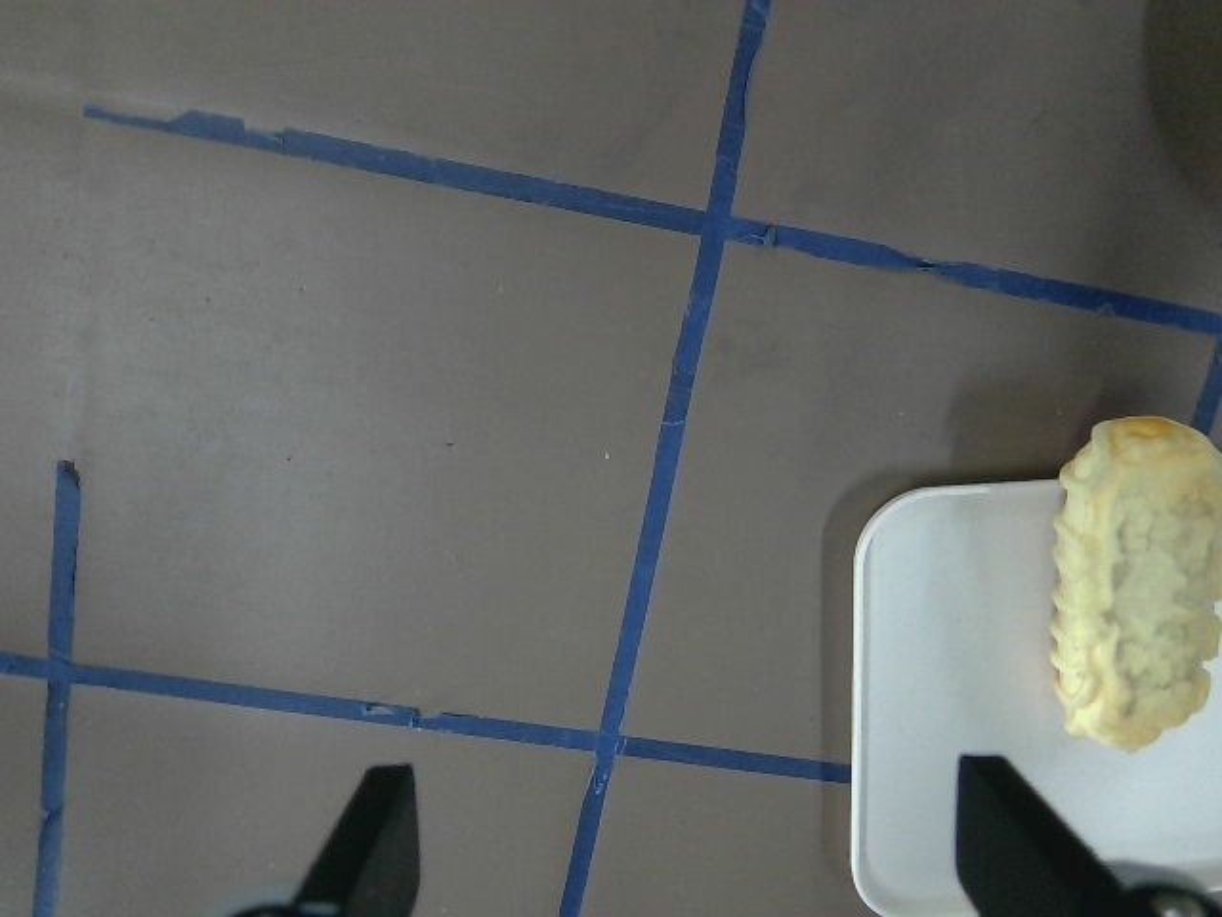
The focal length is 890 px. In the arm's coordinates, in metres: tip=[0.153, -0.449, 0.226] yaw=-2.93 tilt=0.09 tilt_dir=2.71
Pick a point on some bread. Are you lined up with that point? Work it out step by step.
Bread: pixel (1138, 524)
Where the gripper would land: (605, 505)
Offset right in the image ≈ 0.211 m
Offset up in the image ≈ -0.005 m
Image right, in the arm's axes = (cos(yaw), sin(yaw)) = (cos(-2.93), sin(-2.93)) = (-0.978, -0.210)
Image up, in the arm's axes = (-sin(yaw), cos(yaw)) = (0.210, -0.978)
Move = offset right * image right + offset up * image up = 0.211 * (-0.978, -0.210) + (-0.005) * (0.210, -0.978) = (-0.207, -0.039) m
Target = tip + move = (0.153, -0.449) + (-0.207, -0.039) = (-0.054, -0.488) m
Distance to move = sqrt((-0.207)^2 + (-0.039)^2) = 0.211 m
Lined up (within 0.02 m)? 0.211 >= 0.02, so no
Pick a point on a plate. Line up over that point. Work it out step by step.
Plate: pixel (951, 572)
Where the gripper would land: (605, 505)
Offset right in the image ≈ 0.156 m
Offset up in the image ≈ -0.037 m
Image right, in the arm's axes = (cos(yaw), sin(yaw)) = (cos(-2.93), sin(-2.93)) = (-0.978, -0.210)
Image up, in the arm's axes = (-sin(yaw), cos(yaw)) = (0.210, -0.978)
Move = offset right * image right + offset up * image up = 0.156 * (-0.978, -0.210) + (-0.037) * (0.210, -0.978) = (-0.160, 0.003) m
Target = tip + move = (0.153, -0.449) + (-0.160, 0.003) = (-0.007, -0.446) m
Distance to move = sqrt((-0.160)^2 + 0.003^2) = 0.160 m
Lined up before moving (within 0.02 m)? 0.160 >= 0.02, so no
